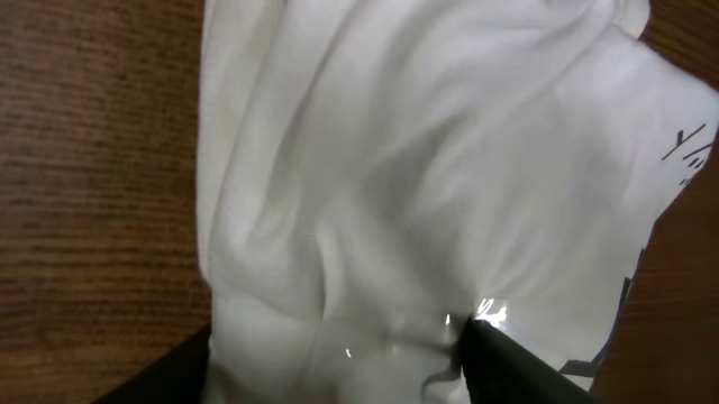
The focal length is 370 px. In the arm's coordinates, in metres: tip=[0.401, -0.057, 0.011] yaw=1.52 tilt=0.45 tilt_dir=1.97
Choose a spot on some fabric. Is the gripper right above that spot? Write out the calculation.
Fabric: at (455, 145)
Spot straight below the gripper: (349, 325)
Offset right in the picture ≈ 0.037 m
Offset up in the picture ≈ 0.047 m
Picture right, in the arm's axes = (cos(yaw), sin(yaw)) = (cos(1.52), sin(1.52)) = (0.051, 0.999)
Picture up, in the arm's axes = (-sin(yaw), cos(yaw)) = (-0.999, 0.051)
Move = offset right * picture right + offset up * picture up = 0.037 * (0.051, 0.999) + 0.047 * (-0.999, 0.051) = (-0.045, 0.039) m
New position = tip + move = (0.401, -0.057) + (-0.045, 0.039) = (0.356, -0.018) m
Distance to move = sqrt((-0.045)^2 + 0.039^2) = 0.060 m
Lined up (within 0.02 m)? 0.060 >= 0.02, so no
